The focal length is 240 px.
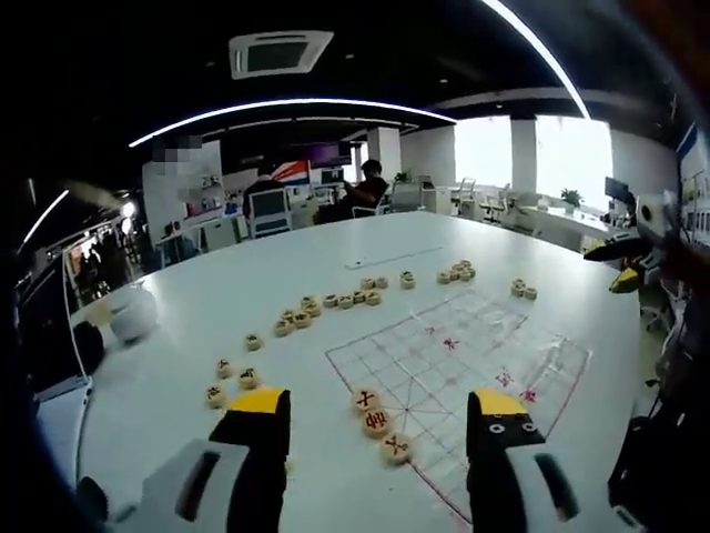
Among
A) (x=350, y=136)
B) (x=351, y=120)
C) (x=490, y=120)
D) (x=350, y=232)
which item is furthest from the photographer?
(x=350, y=136)

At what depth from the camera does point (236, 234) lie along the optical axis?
264.7cm

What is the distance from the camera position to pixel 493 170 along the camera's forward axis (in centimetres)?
408.5

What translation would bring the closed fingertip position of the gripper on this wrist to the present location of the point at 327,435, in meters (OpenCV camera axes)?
(-0.037, 0.082, 0.054)

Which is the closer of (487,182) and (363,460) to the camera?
(363,460)

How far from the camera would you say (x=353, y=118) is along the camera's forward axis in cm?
449.2

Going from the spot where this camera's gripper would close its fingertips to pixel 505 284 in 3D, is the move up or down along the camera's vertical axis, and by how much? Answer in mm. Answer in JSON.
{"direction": "up", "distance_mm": 57}

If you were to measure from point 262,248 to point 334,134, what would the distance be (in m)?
6.321

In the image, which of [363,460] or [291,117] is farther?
[291,117]

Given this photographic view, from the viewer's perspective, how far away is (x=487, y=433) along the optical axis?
0.217ft

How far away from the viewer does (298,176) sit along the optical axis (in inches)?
210.70

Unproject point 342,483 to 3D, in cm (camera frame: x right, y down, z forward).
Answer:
(-2.4, 15.4, 13.6)

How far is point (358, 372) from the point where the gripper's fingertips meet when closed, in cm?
13.4

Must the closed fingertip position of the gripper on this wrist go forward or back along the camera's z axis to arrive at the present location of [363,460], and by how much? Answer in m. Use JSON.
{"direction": "forward", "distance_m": 0.031}

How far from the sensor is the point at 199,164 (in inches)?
103.51

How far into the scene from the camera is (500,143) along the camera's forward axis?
3658 millimetres

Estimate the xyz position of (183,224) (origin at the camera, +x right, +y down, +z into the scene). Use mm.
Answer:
(-3051, -1026, 2766)

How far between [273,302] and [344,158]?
3028 millimetres

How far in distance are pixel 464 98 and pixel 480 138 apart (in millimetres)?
1165

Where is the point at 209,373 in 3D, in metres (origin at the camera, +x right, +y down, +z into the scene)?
(-0.216, 0.113, 0.239)

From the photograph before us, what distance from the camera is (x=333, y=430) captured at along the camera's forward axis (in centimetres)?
18.4

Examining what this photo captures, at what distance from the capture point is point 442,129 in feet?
15.528

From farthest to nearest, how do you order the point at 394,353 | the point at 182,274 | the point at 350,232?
the point at 350,232 > the point at 182,274 > the point at 394,353

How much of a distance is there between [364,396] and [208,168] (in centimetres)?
419.8

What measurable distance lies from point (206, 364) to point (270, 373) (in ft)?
0.354

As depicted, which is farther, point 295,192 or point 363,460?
point 295,192

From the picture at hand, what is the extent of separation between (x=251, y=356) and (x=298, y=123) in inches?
229.58
